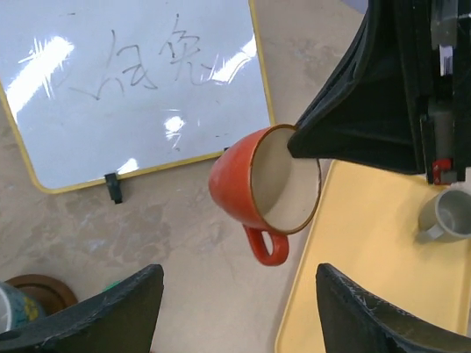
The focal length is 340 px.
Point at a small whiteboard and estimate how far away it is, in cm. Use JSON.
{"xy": [125, 88], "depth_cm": 39.3}
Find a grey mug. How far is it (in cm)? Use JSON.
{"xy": [453, 217], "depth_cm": 46.0}
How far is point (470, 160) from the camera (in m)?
0.142
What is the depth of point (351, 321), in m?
0.095
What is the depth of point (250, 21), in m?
0.414
